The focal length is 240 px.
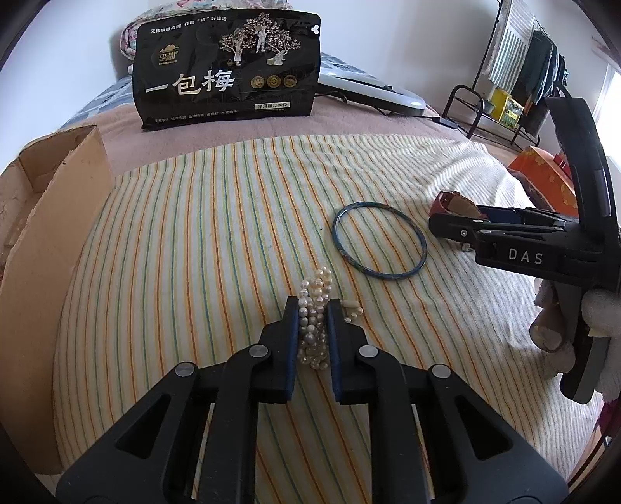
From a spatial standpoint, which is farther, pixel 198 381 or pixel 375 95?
pixel 375 95

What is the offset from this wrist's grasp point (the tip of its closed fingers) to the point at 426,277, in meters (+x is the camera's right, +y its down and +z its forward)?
(0.077, -0.012, 0.017)

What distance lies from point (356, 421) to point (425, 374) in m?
0.050

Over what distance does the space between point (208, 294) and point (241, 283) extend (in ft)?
0.065

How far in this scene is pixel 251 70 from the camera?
0.224 m

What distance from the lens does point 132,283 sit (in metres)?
0.112

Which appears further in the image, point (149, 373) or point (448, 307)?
point (448, 307)

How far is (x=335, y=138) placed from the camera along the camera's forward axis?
9.49 inches

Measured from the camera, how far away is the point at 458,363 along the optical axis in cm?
11.2

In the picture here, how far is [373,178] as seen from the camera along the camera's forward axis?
20.6cm

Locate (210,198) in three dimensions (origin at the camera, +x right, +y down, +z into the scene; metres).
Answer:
(-0.074, -0.033, 0.163)

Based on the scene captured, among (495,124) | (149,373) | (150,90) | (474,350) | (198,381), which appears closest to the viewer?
(198,381)

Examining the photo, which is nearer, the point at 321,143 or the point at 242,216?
the point at 242,216

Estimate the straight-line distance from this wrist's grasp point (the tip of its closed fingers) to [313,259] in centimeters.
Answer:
2.8

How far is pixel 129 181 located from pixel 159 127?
0.117 metres

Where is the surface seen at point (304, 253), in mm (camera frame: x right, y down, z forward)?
(-5, 5, 146)

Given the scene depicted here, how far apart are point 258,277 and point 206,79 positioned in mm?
246

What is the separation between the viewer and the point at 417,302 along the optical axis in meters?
0.136

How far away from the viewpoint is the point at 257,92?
242mm

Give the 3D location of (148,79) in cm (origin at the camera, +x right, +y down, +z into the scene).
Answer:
(-19.3, -19.4, 18.0)

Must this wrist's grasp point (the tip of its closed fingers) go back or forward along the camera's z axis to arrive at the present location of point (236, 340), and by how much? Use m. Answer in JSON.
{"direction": "back", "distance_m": 0.024}

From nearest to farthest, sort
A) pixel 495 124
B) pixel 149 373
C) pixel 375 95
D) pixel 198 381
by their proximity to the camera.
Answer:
pixel 198 381
pixel 149 373
pixel 375 95
pixel 495 124

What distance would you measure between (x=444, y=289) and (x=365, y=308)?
0.062 metres

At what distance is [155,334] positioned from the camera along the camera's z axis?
98 millimetres

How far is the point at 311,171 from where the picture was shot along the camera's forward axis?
19.7 cm

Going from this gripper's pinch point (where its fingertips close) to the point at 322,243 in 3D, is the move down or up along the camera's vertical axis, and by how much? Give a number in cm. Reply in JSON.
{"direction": "up", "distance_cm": 3.5}

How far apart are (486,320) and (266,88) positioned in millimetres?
323
